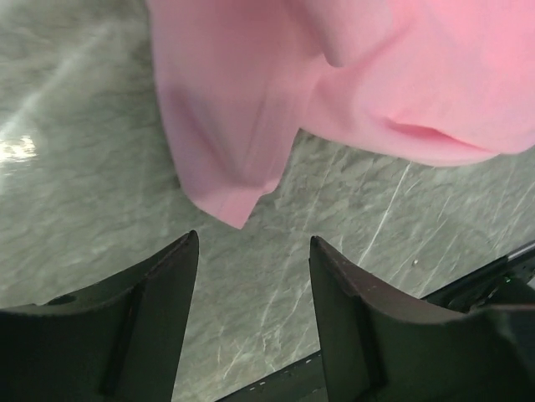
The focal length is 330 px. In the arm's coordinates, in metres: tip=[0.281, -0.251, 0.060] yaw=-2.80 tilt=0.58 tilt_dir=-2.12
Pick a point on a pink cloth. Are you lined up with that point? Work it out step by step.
Pink cloth: pixel (424, 81)
Spot straight below the gripper: (224, 203)
Offset right in the image ≈ 0.106 m
Offset up in the image ≈ 0.060 m
Image right, in the arm's axes = (cos(yaw), sin(yaw)) = (cos(-2.80), sin(-2.80)) = (-0.942, -0.335)
Image up, in the arm's axes = (-sin(yaw), cos(yaw)) = (0.335, -0.942)
Move = offset right * image right + offset up * image up = 0.106 * (-0.942, -0.335) + 0.060 * (0.335, -0.942) = (-0.080, -0.092) m
New position = tip + move = (0.281, -0.251) + (-0.080, -0.092) = (0.201, -0.343) m
Distance to move = sqrt((-0.080)^2 + (-0.092)^2) = 0.122 m
Lined up (within 0.02 m)? 0.122 >= 0.02, so no
